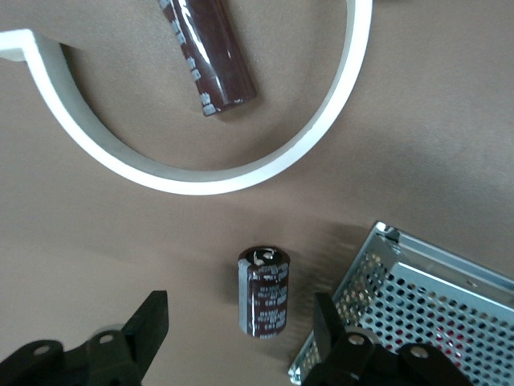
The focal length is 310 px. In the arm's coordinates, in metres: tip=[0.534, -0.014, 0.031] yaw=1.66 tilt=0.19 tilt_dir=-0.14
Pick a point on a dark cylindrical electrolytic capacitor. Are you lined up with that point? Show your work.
Dark cylindrical electrolytic capacitor: at (263, 264)
Where the gripper would land: (242, 298)
Error right in the picture ≈ 0.012 m
Error up in the picture ≈ 0.020 m
Picture right, in the arm's axes = (cos(yaw), sin(yaw)) = (cos(1.66), sin(1.66)) = (-0.089, 0.996)
Picture up, in the arm's axes = (-sin(yaw), cos(yaw)) = (-0.996, -0.089)
Move = error right × picture right + error up × picture up = 0.012 × (-0.089, 0.996) + 0.020 × (-0.996, -0.089) = (-0.021, 0.010) m
New position = tip + move = (0.534, -0.014) + (-0.021, 0.010) = (0.513, -0.004) m
Distance to move = √((-0.021)² + 0.010²) = 0.023 m
Lined up (within 0.02 m)? 0.023 ≥ 0.02, so no
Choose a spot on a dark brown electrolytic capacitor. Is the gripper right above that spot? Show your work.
Dark brown electrolytic capacitor: at (198, 22)
Where the gripper would land: (242, 298)
Error right in the picture ≈ -0.015 m
Error up in the picture ≈ 0.141 m
Picture right, in the arm's axes = (cos(yaw), sin(yaw)) = (cos(1.66), sin(1.66)) = (-0.089, 0.996)
Picture up, in the arm's axes = (-sin(yaw), cos(yaw)) = (-0.996, -0.089)
Move = error right × picture right + error up × picture up = -0.015 × (-0.089, 0.996) + 0.141 × (-0.996, -0.089) = (-0.139, -0.027) m
New position = tip + move = (0.534, -0.014) + (-0.139, -0.027) = (0.395, -0.041) m
Distance to move = √((-0.139)² + (-0.027)²) = 0.142 m
Lined up (within 0.02 m)? 0.142 ≥ 0.02, so no
